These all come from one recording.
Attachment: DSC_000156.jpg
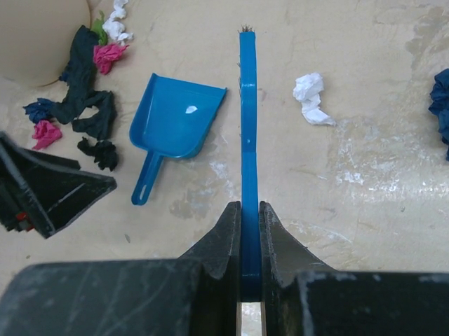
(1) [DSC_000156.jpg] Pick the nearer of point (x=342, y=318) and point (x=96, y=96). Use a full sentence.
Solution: For point (x=342, y=318) versus point (x=96, y=96), closer to the camera is point (x=342, y=318).
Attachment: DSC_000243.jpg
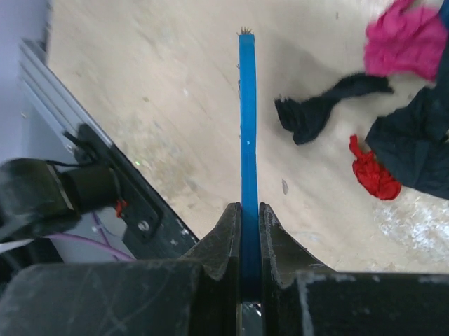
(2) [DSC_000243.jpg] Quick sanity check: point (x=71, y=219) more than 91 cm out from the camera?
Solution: No
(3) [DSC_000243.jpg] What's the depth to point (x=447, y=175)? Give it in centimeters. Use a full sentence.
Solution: Seen from the camera, point (x=447, y=175) lies at a depth of 17.9 cm.
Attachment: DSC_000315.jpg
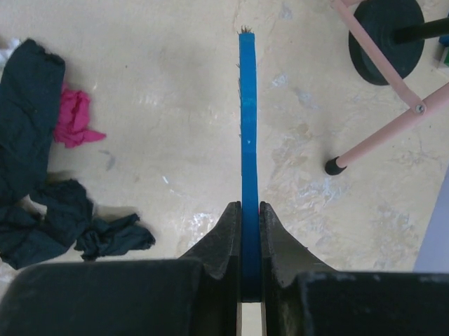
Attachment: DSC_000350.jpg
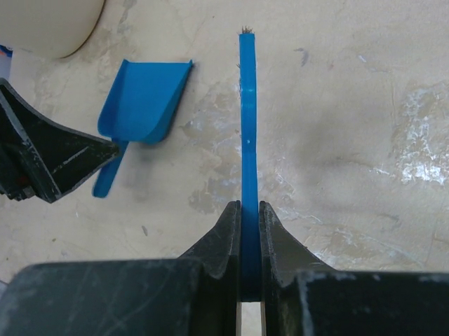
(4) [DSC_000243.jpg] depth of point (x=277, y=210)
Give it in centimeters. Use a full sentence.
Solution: From the lens, point (x=277, y=210) is about 29.0 cm away.
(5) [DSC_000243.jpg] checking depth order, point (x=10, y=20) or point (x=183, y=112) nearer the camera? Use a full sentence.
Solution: Of point (x=10, y=20) and point (x=183, y=112), the camera is closer to point (x=183, y=112).
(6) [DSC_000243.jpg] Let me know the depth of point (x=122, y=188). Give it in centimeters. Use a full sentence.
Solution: From where the picture was taken, point (x=122, y=188) is about 43.8 cm away.
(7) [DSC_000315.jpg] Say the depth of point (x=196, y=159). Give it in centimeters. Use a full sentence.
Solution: From the lens, point (x=196, y=159) is about 32.0 cm away.
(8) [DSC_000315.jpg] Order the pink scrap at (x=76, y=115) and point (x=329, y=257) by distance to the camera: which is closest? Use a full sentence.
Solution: Of the pink scrap at (x=76, y=115) and point (x=329, y=257), the camera is closer to the pink scrap at (x=76, y=115).
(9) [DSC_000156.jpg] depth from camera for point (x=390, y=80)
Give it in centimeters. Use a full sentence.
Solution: Point (x=390, y=80) lies at roughly 31.8 cm from the camera.
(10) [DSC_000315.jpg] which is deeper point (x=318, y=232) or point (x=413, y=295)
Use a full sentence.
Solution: Between point (x=413, y=295) and point (x=318, y=232), the one that lies farther from the camera is point (x=318, y=232).
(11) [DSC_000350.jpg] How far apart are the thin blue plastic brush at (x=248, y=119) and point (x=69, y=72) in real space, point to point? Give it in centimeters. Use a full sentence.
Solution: The distance from the thin blue plastic brush at (x=248, y=119) to point (x=69, y=72) is 48.0 cm.
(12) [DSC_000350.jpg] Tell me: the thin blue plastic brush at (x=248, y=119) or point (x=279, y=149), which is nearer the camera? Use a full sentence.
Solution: Of the thin blue plastic brush at (x=248, y=119) and point (x=279, y=149), the camera is closer to the thin blue plastic brush at (x=248, y=119).
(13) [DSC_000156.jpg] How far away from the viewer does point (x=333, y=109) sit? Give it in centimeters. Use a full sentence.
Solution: The range from the camera to point (x=333, y=109) is 34.0 cm.
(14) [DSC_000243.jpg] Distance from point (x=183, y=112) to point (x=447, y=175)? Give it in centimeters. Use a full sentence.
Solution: Measured point to point, point (x=447, y=175) and point (x=183, y=112) are 25.3 cm apart.
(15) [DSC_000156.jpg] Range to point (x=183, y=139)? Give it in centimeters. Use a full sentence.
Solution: The picture puts point (x=183, y=139) at a depth of 42.4 cm.
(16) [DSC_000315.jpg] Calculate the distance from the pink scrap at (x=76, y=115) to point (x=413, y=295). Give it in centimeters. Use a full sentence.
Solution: The distance separating the pink scrap at (x=76, y=115) and point (x=413, y=295) is roughly 28.5 cm.
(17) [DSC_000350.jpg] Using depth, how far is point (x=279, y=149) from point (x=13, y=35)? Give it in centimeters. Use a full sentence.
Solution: distance from point (x=279, y=149) to point (x=13, y=35) is roughly 41.6 cm
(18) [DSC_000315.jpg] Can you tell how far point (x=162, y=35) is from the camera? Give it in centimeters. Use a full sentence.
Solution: The range from the camera to point (x=162, y=35) is 28.5 cm.
